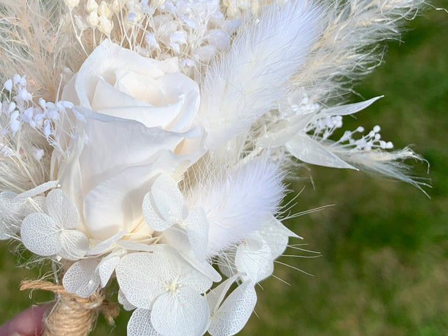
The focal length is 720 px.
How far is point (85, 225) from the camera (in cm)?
16.2
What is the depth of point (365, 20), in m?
0.181
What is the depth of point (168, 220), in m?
0.149
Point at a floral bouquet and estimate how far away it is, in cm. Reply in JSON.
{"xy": [161, 58], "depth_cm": 17.3}
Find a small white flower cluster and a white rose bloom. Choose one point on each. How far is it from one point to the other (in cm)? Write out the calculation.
Small white flower cluster: at (138, 266), depth ~ 15.7 cm
White rose bloom: at (127, 136), depth ~ 14.7 cm
Offset across the image ~ 2.9 cm
Depth offset = 15.7 - 14.7 = 1.0 cm
Total distance = sqrt(offset across the image**2 + depth offset**2) = sqrt(2.9**2 + 1.0**2) = 3.1 cm
